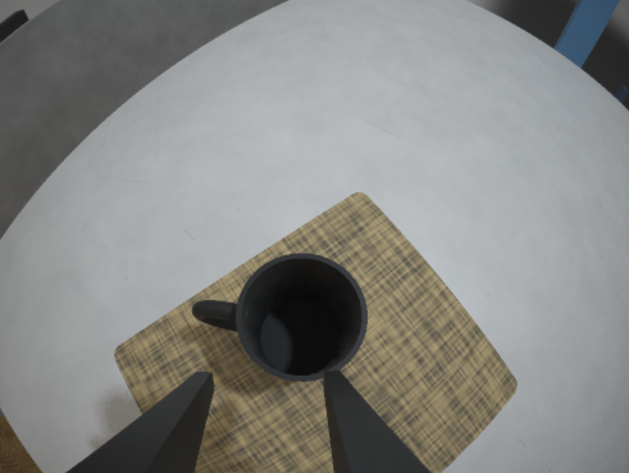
Q: How much more depth does the mug at (295, 317) have than the point at (277, 373)? Roughly is fine. Say it as you would aloud.
A: ten centimetres
Q: What's the as-the-crow-flies distance from the mug at (295, 317) to the point at (210, 33)? Roughly is fine. Say it as you would aloud.
A: sixty-six centimetres
Q: How far off is the point at (584, 387) from the point at (103, 348)? Roughly is fine. Say it as you would aloud.
A: forty-nine centimetres
Q: What margin of depth does the point at (556, 73) have over the point at (584, 387)? Roughly is fine. Say it as you would aloud.
A: twenty-nine centimetres
Q: Find the distance between the point at (103, 348) and the camera. Roughly is fine. Say it as you would aloud.
A: twenty-one centimetres
